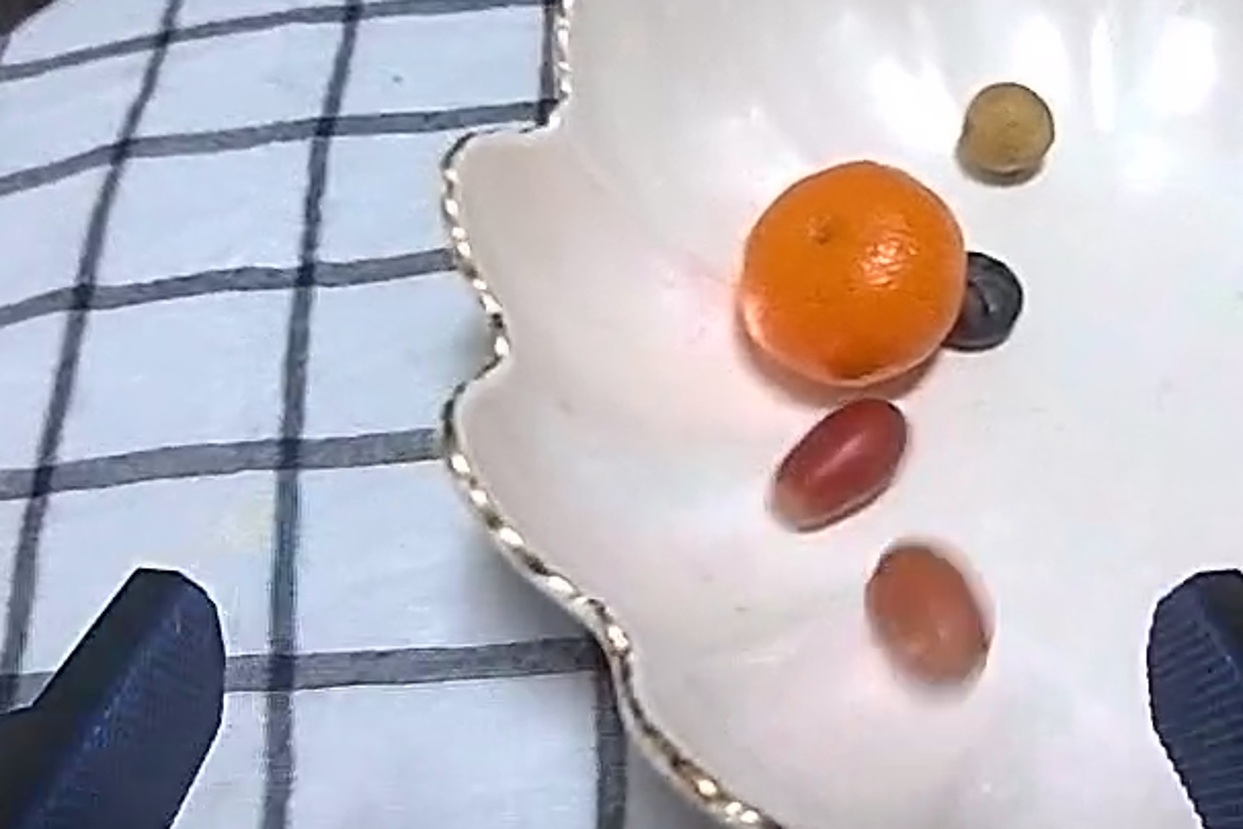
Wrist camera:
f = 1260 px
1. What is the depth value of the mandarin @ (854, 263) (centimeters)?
24.4 cm
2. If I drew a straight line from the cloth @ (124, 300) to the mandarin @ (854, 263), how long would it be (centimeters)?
17.9 cm
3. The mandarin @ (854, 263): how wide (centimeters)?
4.4 cm
